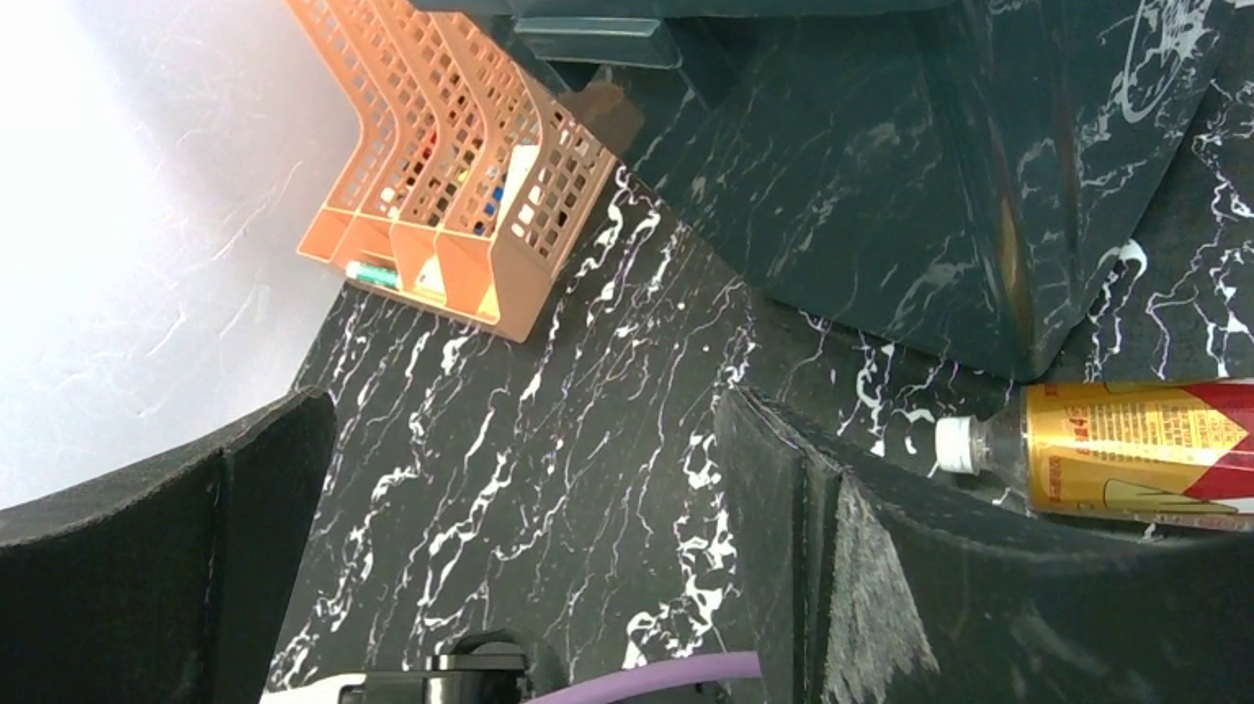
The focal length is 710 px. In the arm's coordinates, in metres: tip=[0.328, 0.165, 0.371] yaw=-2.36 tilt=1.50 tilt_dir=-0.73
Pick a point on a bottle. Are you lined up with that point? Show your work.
Bottle: pixel (1112, 451)
Spot straight below the gripper: (922, 643)
Gap right in the image ~ 0.116 m
Gap up in the image ~ 0.060 m
Image right, in the arm's axes = (cos(yaw), sin(yaw)) = (cos(-2.36), sin(-2.36)) = (-0.710, -0.704)
Image up, in the arm's axes = (-sin(yaw), cos(yaw)) = (0.704, -0.710)
Move = gap right * image right + gap up * image up = 0.116 * (-0.710, -0.704) + 0.060 * (0.704, -0.710) = (-0.040, -0.124) m
Goal = tip + move = (0.328, 0.165) + (-0.040, -0.124) = (0.288, 0.041) m
Length of the move = sqrt((-0.040)**2 + (-0.124)**2) = 0.130 m
Lined up (within 0.02 m)? 0.130 >= 0.02, so no
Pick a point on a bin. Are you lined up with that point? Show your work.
Bin: pixel (895, 111)
Spot straight below the gripper: (922, 643)
Gap right in the image ~ 0.086 m (measured parallel to the ground, though from here the point appears left of the landing spot)
Gap up in the image ~ 0.112 m
Image right, in the arm's axes = (cos(yaw), sin(yaw)) = (cos(-2.36), sin(-2.36)) = (-0.710, -0.704)
Image up, in the arm's axes = (-sin(yaw), cos(yaw)) = (0.704, -0.710)
Move = gap right * image right + gap up * image up = 0.086 * (-0.710, -0.704) + 0.112 * (0.704, -0.710) = (0.018, -0.140) m
Goal = tip + move = (0.328, 0.165) + (0.018, -0.140) = (0.346, 0.025) m
Length of the move = sqrt(0.018**2 + (-0.140)**2) = 0.141 m
Lined up (within 0.02 m)? 0.141 >= 0.02, so no
